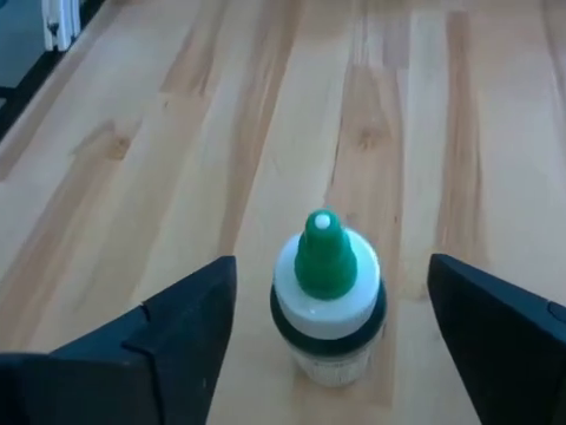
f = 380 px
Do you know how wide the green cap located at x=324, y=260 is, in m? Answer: 0.013
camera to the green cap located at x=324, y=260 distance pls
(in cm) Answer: 8.3
